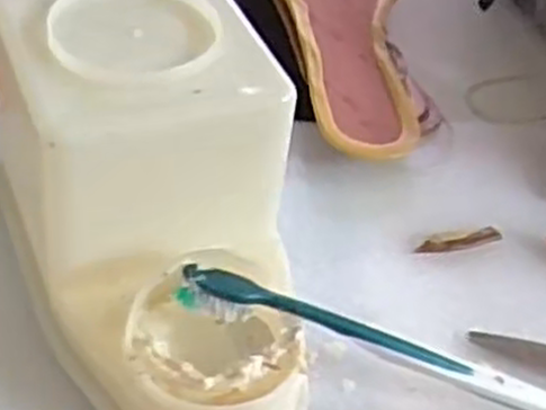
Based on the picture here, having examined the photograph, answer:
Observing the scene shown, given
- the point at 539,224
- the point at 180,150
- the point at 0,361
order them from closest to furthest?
the point at 180,150 < the point at 0,361 < the point at 539,224

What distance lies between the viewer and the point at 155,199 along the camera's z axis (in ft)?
1.091

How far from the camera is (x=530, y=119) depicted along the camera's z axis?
0.518 metres

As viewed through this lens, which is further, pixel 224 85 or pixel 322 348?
pixel 322 348

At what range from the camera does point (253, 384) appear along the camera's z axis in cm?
32.5

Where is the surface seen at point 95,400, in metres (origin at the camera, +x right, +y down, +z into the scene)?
(-0.071, 0.078, 0.346)

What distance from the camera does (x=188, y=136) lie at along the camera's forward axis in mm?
322

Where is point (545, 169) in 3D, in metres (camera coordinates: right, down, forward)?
(0.147, -0.019, 0.487)

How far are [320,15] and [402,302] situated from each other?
0.209 meters

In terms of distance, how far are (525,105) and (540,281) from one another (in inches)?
5.71

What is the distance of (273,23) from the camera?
21.53 inches

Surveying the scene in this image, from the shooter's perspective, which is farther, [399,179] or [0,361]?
[399,179]

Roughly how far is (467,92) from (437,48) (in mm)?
54

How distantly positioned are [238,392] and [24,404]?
0.290 ft

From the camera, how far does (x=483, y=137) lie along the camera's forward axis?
50.4cm

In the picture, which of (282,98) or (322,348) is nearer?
(282,98)

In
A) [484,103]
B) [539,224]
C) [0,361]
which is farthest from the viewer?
[484,103]

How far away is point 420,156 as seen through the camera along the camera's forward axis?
1.584 ft

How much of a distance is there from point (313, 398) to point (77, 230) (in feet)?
0.401

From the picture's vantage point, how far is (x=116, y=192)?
322 mm

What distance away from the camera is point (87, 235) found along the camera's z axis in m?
0.330

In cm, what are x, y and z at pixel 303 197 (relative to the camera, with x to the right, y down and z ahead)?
(1.5, -0.4, 44.8)

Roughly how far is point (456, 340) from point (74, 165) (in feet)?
0.632
